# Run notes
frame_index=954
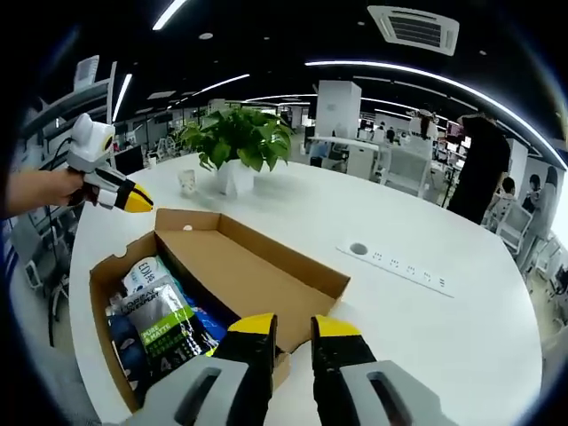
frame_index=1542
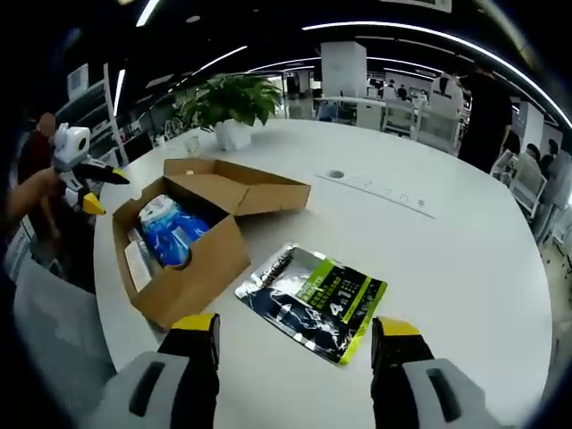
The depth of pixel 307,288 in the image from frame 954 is 10.9 in.
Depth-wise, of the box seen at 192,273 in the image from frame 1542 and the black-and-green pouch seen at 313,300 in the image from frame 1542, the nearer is the box.
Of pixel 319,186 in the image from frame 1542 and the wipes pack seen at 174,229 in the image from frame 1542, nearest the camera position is the wipes pack seen at 174,229 in the image from frame 1542.
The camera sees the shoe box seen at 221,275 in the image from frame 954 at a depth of 8.7 in.
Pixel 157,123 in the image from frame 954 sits 172.3 in from the camera.
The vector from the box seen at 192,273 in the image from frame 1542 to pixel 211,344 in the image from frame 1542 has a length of 5.2 in.
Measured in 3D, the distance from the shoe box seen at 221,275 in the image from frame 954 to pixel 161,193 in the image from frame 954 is 25.2 in.
